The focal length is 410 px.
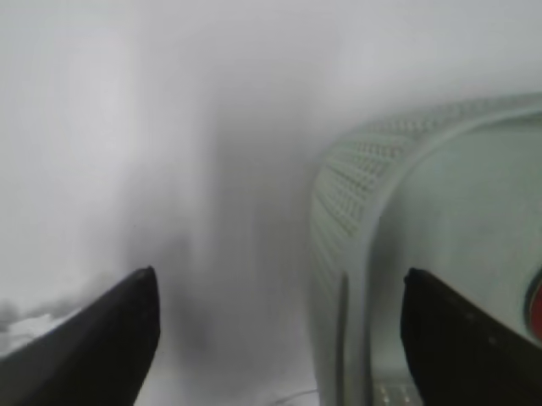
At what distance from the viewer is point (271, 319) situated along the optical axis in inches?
7.67

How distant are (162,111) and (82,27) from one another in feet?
0.132

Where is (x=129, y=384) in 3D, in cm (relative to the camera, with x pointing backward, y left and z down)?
(-10.0, 3.4, 4.6)

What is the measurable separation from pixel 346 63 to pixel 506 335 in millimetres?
126

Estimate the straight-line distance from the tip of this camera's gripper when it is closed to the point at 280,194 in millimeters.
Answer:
72

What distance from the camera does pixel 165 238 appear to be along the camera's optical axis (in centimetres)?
18.1

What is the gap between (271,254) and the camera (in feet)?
0.623

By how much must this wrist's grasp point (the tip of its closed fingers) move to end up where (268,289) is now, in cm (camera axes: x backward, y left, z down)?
(-7.2, 0.4, 1.3)

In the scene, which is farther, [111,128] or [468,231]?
[468,231]

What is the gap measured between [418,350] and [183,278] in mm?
111

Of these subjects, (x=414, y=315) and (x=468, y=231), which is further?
(x=468, y=231)

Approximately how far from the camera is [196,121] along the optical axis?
17.1 cm

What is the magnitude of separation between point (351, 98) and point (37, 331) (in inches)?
6.54

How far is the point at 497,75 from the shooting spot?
0.192 metres

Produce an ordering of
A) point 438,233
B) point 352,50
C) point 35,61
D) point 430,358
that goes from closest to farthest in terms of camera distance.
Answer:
point 430,358 < point 35,61 < point 352,50 < point 438,233

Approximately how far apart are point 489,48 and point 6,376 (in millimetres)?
210

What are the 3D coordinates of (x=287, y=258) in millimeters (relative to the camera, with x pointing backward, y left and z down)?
(-191, -6, 31)

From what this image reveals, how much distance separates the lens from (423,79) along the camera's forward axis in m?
0.186

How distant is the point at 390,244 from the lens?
0.198m

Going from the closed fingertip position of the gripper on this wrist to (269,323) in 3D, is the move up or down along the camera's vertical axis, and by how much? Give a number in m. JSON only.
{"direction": "down", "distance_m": 0.030}

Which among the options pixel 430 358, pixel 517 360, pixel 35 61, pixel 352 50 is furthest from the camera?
pixel 352 50

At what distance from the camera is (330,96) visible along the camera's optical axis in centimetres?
18.0

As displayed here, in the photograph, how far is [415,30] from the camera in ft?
0.597

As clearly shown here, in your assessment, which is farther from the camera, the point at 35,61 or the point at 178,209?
the point at 178,209

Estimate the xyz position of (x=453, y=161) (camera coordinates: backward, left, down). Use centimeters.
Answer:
(-19.3, -8.3, -1.4)

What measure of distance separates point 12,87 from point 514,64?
21.2 cm

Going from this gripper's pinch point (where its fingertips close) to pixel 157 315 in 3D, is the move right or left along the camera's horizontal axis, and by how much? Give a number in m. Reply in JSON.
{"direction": "left", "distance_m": 0.036}
